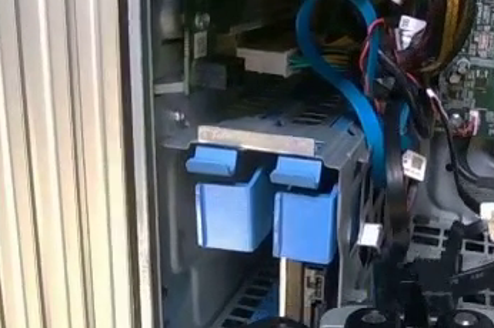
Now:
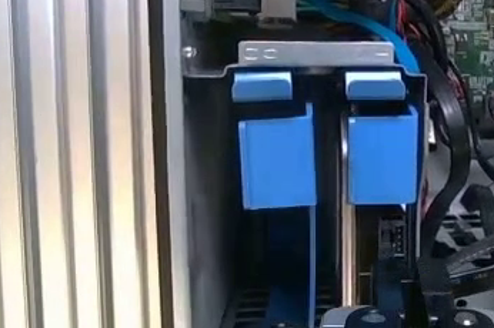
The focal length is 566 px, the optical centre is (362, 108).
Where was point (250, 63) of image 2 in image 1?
[206, 142]
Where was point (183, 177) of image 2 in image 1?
[149, 223]
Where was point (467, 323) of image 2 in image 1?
on the gripper
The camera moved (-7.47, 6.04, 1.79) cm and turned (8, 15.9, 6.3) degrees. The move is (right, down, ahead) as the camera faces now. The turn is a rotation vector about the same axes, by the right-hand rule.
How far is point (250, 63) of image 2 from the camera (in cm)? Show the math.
In image 1: (206, 142)
Lens distortion: small
Without the rotation = (206, 142) rotated by (-8, -15.9, -6.3) degrees = (22, 262)
Shift in x = 22 - 250 = -228 px
Pixels from centre = 22 - 362 = -340 px
Depth = (focal length × move right - pixels from centre × move ahead) / shift = (566 × (-7.47) - (-340) × 1.79) / (-228) = (-4228.02 - (-608.6)) / (-228) = -3619.42 / (-228) = 15.9 cm
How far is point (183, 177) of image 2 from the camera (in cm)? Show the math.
In image 1: (149, 223)
Lens distortion: small
Without the rotation = (149, 223) rotated by (-8, -15.9, -6.3) degrees = (-50, 374)
Shift in x = -50 - 183 = -233 px
Pixels from centre = -50 - 362 = -412 px
Depth = (focal length × move right - pixels from centre × move ahead) / shift = (566 × (-7.47) - (-412) × 1.79) / (-233) = (-4228.02 - (-737.48)) / (-233) = -3490.54 / (-233) = 15.0 cm
